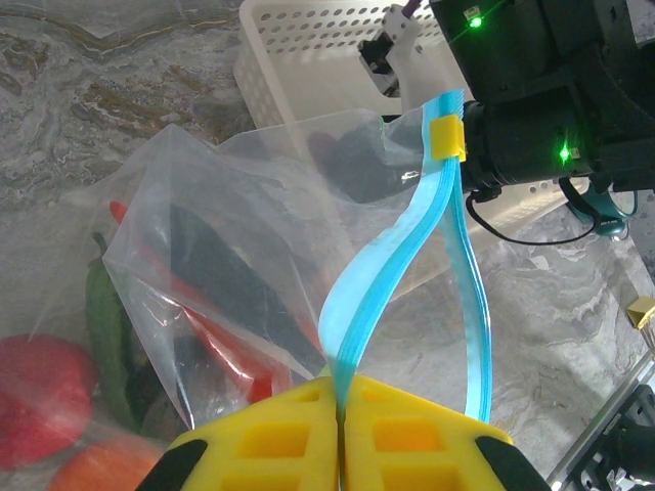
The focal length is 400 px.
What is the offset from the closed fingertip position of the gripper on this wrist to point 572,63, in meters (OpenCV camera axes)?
(0.109, -0.118, 0.089)

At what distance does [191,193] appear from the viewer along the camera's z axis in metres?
0.319

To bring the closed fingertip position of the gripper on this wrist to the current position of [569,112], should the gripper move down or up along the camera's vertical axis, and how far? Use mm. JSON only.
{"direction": "up", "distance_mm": 101}

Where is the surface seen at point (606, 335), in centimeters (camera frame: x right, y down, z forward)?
(37.5, 12.2, 54.4)

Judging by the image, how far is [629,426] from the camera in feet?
1.637

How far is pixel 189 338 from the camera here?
278 millimetres

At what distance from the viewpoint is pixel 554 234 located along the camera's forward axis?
54.0 cm

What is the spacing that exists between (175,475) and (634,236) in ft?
2.641

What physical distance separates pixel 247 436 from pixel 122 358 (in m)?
0.251

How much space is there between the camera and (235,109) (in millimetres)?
369

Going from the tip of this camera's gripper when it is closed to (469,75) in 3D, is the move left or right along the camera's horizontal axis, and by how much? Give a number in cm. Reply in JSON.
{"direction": "right", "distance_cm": 7.0}

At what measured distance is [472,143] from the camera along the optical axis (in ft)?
0.783

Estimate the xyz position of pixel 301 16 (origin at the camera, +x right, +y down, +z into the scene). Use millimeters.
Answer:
(-27, -197, 343)

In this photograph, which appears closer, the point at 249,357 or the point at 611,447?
the point at 249,357

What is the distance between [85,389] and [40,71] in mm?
239

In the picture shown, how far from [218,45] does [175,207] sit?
0.173 m

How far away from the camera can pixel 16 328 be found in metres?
0.264

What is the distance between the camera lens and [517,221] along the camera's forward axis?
44.0 cm

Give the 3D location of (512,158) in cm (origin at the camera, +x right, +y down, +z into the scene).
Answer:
(10.1, -5.0, 22.5)

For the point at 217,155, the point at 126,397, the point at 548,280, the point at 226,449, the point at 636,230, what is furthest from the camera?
the point at 636,230

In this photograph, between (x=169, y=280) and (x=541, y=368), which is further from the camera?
(x=541, y=368)

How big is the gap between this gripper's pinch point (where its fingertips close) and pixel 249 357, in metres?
0.214

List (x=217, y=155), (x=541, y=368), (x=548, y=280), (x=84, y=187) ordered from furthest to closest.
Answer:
(x=548, y=280)
(x=541, y=368)
(x=217, y=155)
(x=84, y=187)

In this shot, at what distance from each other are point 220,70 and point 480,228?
32.7 centimetres

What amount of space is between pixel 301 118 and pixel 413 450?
1.205 ft

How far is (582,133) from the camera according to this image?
0.194m

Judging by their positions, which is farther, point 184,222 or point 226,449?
point 184,222
